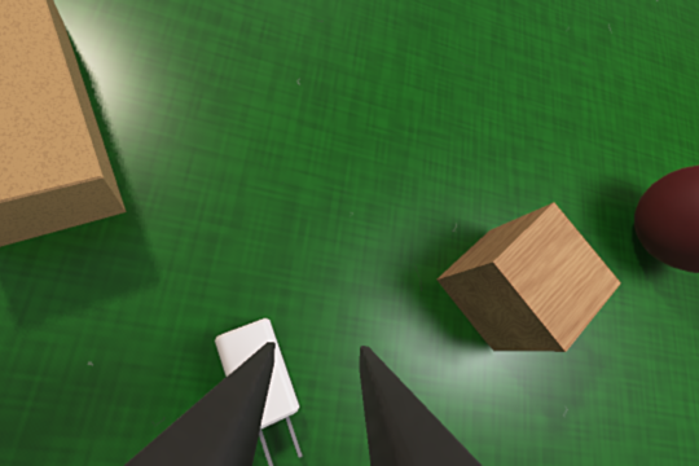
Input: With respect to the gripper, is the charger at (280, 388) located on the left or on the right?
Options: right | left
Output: left
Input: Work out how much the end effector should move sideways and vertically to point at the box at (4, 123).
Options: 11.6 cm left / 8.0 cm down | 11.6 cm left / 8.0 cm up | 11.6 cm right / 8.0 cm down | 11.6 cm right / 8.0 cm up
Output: 11.6 cm left / 8.0 cm up
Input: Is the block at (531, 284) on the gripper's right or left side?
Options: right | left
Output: right
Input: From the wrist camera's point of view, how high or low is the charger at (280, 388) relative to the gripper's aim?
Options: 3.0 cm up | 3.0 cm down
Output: 3.0 cm down
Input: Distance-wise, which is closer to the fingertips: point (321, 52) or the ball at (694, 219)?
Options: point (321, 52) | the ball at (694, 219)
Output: point (321, 52)
